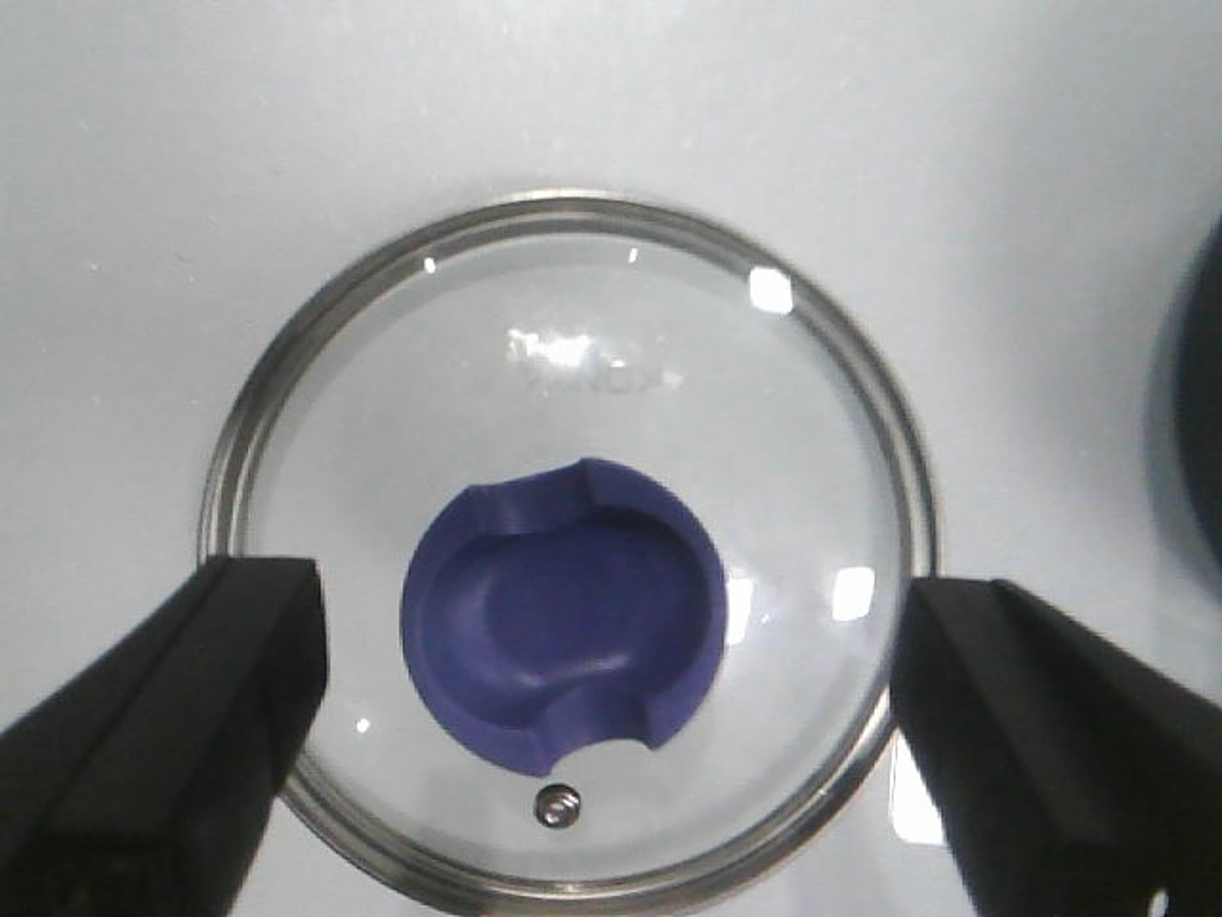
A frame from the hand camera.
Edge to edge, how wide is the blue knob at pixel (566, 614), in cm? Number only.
6.0
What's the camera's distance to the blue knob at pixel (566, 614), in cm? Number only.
17.7
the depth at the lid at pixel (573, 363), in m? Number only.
0.225
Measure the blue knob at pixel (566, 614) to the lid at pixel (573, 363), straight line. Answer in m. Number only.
0.069
